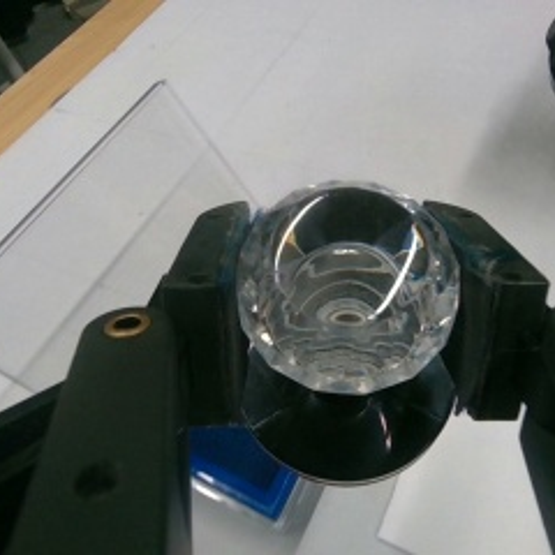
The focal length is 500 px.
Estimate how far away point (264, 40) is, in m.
0.399
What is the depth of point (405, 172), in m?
0.297
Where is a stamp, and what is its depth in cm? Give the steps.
Location: (345, 287)
Endpoints: (348, 181), (348, 484)
Size in the image = 484 − 181 = 303 px
Actual size ≈ 6.2 cm
Depth = focal length × actual size / size in the image = 500 × 6.2 / 303 = 10.2 cm
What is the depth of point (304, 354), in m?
0.090
